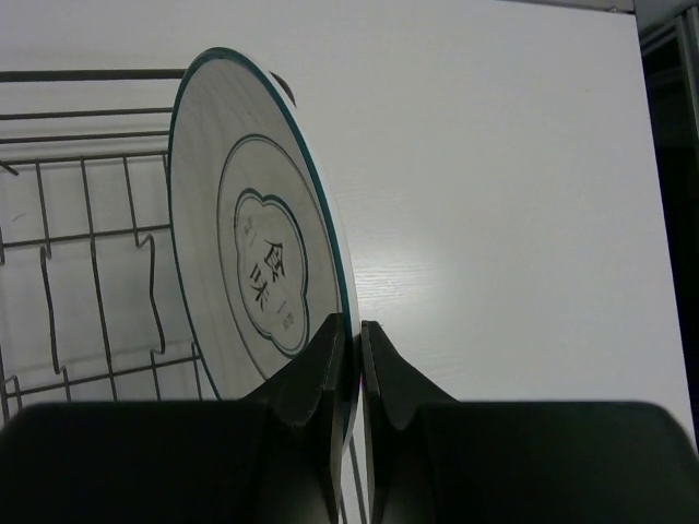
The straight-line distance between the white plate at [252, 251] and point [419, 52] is 35.9 centimetres.
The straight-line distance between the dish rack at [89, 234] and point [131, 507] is 37.6 centimetres.
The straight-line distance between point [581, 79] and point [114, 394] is 59.8 centimetres.
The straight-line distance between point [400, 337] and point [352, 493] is 14.9 centimetres.
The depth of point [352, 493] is 39.0 centimetres.
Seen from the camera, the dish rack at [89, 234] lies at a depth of 34.4 centimetres.
